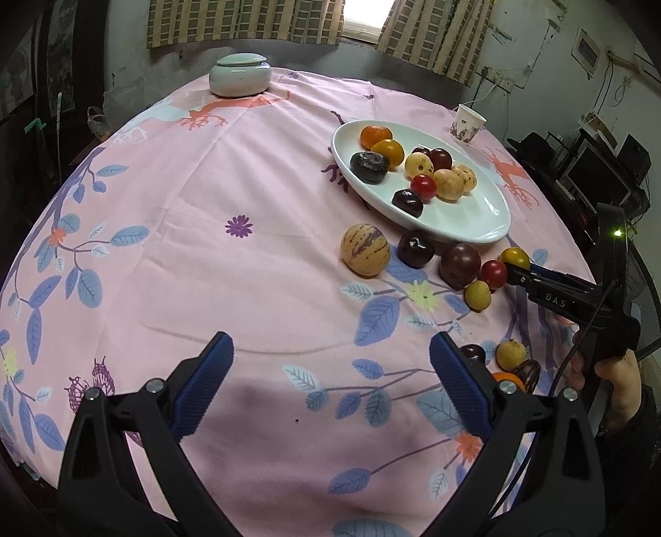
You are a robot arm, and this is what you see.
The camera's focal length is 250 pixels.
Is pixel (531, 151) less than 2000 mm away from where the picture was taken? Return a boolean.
True
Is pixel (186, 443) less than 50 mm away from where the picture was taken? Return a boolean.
False
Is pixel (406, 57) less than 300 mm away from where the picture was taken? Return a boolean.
False
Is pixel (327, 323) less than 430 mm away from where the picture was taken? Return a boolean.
True
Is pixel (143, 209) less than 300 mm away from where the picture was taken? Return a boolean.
True
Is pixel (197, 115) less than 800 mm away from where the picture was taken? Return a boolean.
True
